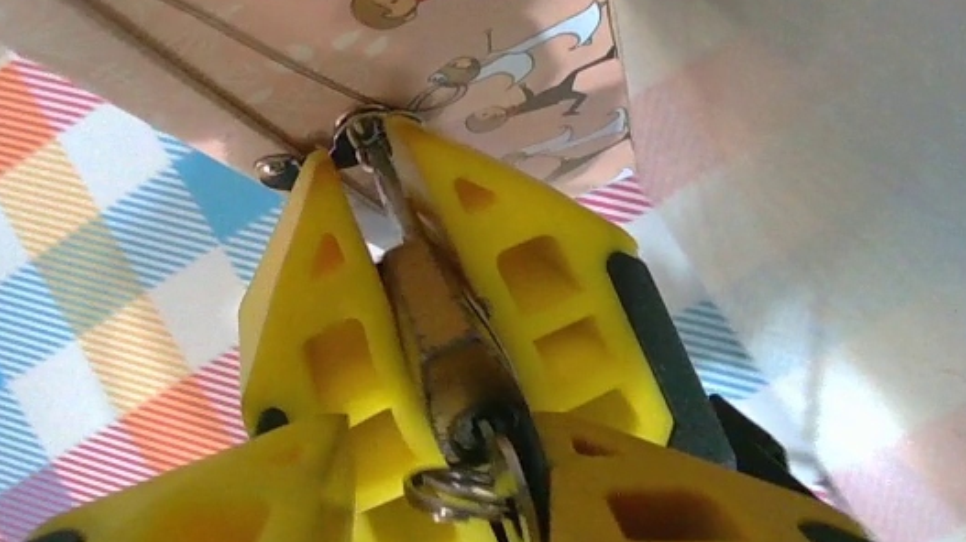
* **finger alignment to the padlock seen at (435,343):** right by 0.0 inches, up by 0.6 inches
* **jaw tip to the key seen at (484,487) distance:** 0.3 inches
